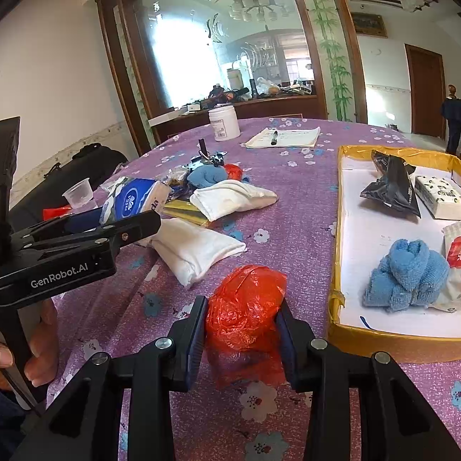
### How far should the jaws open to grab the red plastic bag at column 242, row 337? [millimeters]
about 33 mm

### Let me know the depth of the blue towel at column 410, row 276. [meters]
about 0.094 m

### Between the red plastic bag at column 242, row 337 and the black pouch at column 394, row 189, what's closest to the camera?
the red plastic bag

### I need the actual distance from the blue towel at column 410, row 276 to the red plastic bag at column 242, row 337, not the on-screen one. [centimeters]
about 9.8 cm

